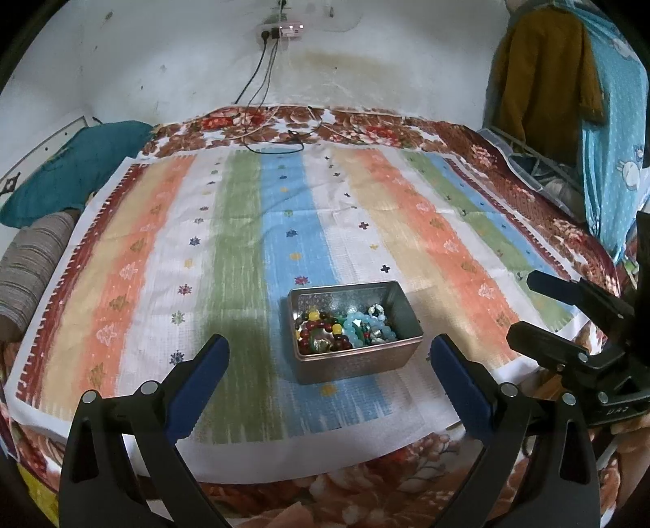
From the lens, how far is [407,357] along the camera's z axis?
274 millimetres

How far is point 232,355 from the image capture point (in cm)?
27.7

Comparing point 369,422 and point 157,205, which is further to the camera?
point 157,205

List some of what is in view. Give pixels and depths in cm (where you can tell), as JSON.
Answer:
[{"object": "teal pillow", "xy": [77, 171]}, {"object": "striped cloth", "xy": [284, 228], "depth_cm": 46.9}, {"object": "striped bolster", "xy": [29, 264]}, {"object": "floral blanket", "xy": [366, 126], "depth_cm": 92.2}, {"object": "metal tin", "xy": [358, 362], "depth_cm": 25.1}]

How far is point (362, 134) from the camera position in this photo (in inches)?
35.08

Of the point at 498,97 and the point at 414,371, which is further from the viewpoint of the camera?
the point at 498,97

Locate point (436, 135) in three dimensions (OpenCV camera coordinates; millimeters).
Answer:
(506, -631, 986)

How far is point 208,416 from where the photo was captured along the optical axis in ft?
0.711

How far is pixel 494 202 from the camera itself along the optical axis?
28.40 inches

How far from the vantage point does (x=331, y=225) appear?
485 millimetres

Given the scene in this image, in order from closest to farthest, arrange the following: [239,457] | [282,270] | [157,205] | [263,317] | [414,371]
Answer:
[239,457] < [414,371] < [263,317] < [282,270] < [157,205]

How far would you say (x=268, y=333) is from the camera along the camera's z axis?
308mm

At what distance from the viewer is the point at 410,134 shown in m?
0.944

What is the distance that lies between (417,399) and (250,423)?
19.1cm

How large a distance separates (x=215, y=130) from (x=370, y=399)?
39.44 inches

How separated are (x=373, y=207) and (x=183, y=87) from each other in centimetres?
97.3

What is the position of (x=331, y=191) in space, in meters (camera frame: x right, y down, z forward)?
(0.005, -0.181, 0.573)

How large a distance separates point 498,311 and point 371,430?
1.041 feet
